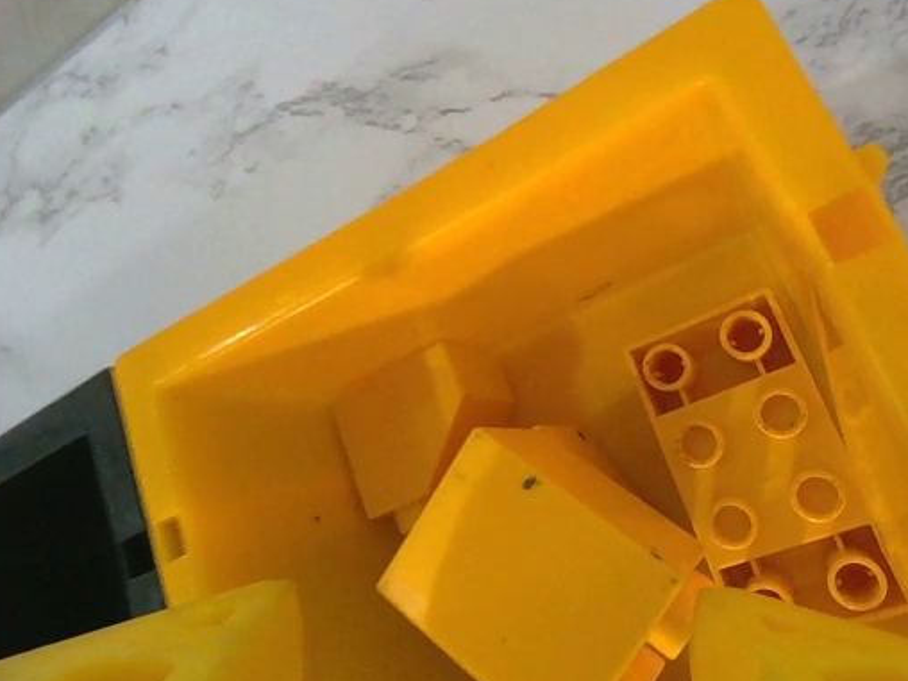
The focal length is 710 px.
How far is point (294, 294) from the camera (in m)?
0.11
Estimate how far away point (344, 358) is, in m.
0.14
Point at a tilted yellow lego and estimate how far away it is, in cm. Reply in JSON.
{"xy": [538, 603], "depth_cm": 11.6}
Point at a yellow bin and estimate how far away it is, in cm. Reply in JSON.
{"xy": [245, 435], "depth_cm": 13.3}
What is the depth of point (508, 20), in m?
0.19
